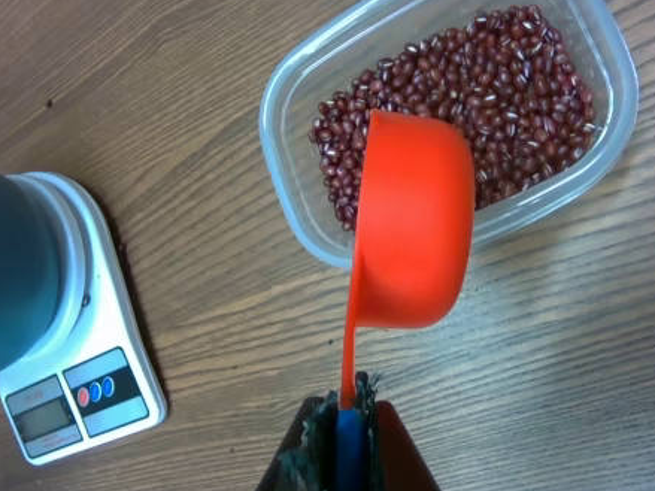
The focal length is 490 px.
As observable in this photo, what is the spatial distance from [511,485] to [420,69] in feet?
0.748

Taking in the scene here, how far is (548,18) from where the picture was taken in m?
0.217

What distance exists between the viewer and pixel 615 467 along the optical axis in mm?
235

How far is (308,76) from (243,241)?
0.438 feet

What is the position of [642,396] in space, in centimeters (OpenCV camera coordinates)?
(15.8, 7.6, 23.0)

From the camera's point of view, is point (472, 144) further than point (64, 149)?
No

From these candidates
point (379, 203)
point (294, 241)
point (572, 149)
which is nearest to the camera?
point (379, 203)

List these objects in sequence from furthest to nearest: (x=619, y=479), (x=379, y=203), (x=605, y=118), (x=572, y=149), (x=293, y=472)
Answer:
1. (x=619, y=479)
2. (x=572, y=149)
3. (x=605, y=118)
4. (x=379, y=203)
5. (x=293, y=472)

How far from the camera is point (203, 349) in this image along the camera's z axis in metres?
0.351

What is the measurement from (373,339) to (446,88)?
15.0 centimetres

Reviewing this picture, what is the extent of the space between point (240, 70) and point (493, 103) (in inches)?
7.36

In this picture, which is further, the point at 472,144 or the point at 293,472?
the point at 472,144

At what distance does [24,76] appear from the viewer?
43.9cm

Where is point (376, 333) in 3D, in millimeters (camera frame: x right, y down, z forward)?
(30, 53, 293)

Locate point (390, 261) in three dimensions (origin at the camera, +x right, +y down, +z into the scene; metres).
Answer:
(0.015, 0.004, 0.114)

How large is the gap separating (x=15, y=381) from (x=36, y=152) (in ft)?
0.625

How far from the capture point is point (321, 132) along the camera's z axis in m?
0.263

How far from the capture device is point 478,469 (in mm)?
265

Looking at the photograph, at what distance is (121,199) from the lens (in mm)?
386

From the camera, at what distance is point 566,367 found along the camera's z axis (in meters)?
0.245

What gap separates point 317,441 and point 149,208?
33.3 centimetres

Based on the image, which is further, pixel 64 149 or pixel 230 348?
pixel 64 149

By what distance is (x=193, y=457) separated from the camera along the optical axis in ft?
1.164
